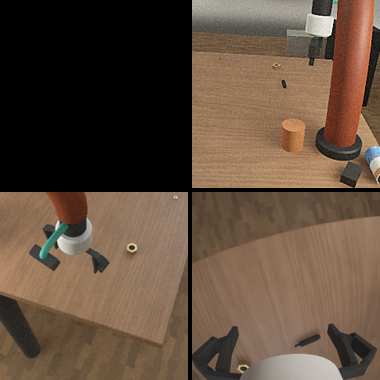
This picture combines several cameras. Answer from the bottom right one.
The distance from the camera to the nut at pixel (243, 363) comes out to 10.1 inches.
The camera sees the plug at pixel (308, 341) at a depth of 10.1 inches.
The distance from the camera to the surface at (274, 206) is 39.1 inches.
